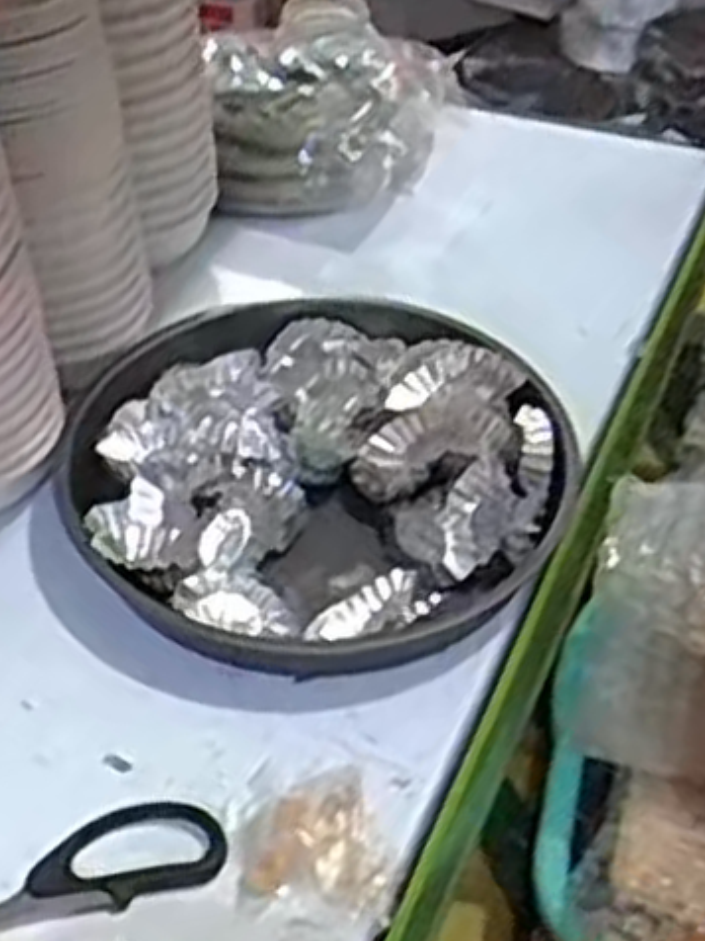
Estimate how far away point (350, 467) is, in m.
0.57
